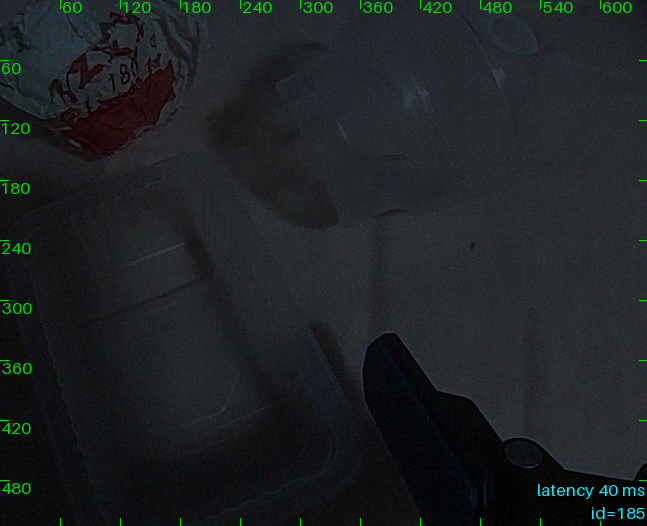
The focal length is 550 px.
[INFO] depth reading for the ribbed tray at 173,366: 13.4 centimeters
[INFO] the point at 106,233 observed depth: 14.9 centimeters
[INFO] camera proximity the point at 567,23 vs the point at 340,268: the point at 340,268
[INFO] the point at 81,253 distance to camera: 14.5 centimeters
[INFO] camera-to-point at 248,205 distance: 15.8 centimeters
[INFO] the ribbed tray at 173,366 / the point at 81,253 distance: 4.4 centimeters
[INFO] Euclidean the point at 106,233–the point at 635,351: 16.4 centimeters
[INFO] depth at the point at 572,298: 15.4 centimeters
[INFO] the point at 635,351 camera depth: 14.8 centimeters
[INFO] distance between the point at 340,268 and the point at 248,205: 3.3 centimeters
